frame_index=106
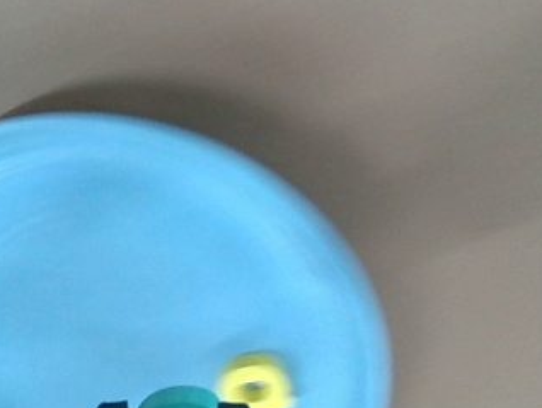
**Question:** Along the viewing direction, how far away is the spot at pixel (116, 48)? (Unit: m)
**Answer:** 0.202 m.

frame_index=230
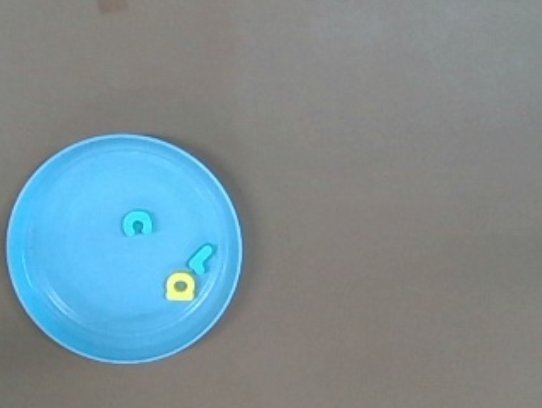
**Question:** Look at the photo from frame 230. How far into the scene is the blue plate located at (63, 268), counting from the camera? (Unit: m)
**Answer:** 0.562 m.

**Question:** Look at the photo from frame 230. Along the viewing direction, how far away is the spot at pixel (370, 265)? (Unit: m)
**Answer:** 0.598 m.

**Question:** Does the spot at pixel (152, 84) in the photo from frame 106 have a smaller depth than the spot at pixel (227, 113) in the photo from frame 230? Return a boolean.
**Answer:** True

